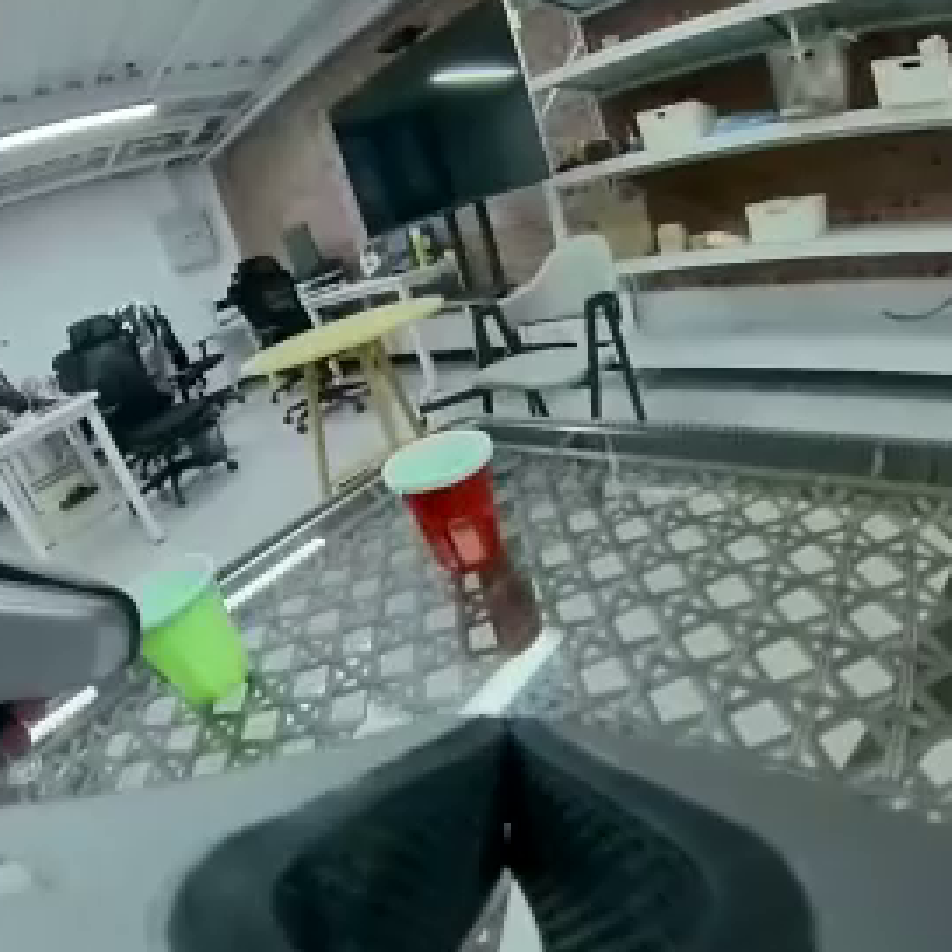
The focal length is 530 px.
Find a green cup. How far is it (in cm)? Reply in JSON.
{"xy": [190, 631], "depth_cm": 27.0}
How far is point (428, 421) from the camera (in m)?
2.77
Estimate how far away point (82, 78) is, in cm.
266.4
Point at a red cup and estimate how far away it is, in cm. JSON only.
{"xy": [439, 502], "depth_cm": 32.8}
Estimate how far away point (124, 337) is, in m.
2.78
